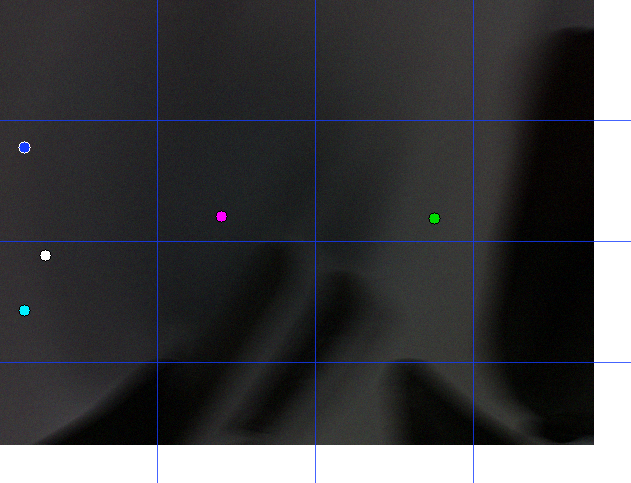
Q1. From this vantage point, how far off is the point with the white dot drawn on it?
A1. Approx. 78 millimeters

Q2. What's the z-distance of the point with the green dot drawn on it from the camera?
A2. Approx. 116 millimeters

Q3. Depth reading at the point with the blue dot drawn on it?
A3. Approx. 70 millimeters

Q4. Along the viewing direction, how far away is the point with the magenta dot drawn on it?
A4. Approx. 92 millimeters

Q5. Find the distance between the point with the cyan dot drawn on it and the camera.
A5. Approx. 78 millimeters

